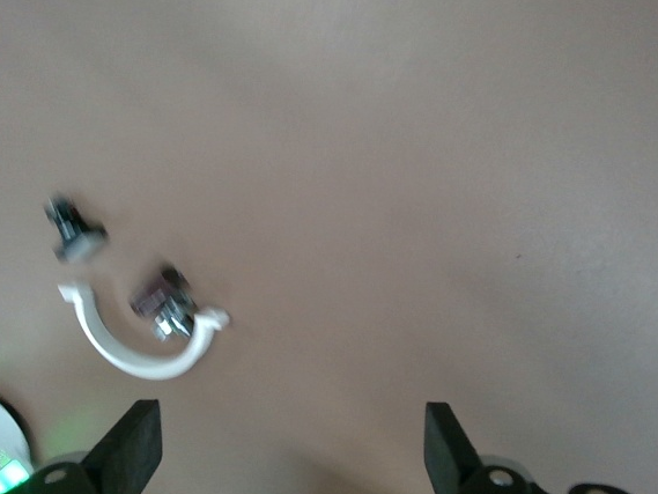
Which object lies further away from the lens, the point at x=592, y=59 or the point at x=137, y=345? the point at x=137, y=345
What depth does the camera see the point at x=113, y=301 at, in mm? The camera is 521 mm from the point at x=113, y=301.
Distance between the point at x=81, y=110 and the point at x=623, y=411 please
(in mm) Around 627 mm.
